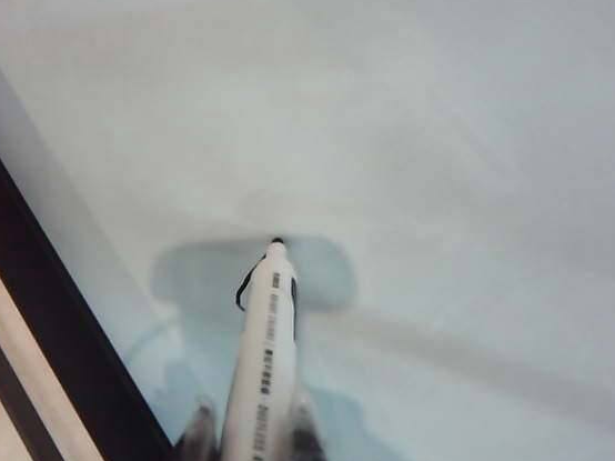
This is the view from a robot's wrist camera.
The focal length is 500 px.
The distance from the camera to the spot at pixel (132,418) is 311 mm.
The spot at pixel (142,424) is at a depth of 312 mm.
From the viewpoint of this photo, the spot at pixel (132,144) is 275 mm away.
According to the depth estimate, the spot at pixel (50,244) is 348 mm from the camera.
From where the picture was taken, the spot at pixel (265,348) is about 116 mm away.
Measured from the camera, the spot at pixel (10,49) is 350 mm away.
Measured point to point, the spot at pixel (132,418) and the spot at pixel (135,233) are 118 mm apart.
